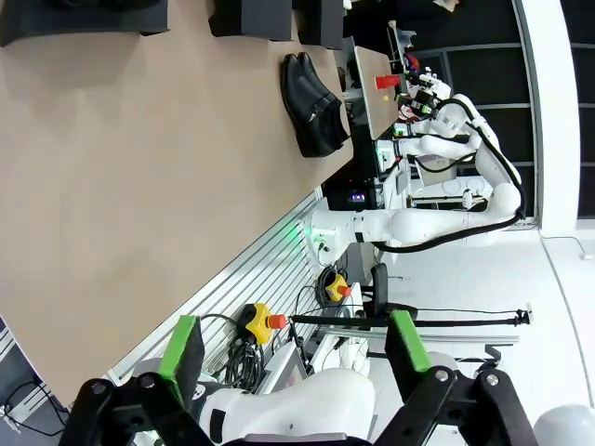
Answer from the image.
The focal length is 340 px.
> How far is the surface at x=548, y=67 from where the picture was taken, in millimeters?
3028 mm
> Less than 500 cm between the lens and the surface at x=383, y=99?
yes
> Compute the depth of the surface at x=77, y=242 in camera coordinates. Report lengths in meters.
0.333 m
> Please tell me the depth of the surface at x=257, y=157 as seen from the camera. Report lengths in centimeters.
67.7 cm
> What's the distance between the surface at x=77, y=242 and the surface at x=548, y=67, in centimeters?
479.3 cm
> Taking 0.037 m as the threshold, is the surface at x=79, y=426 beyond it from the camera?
yes
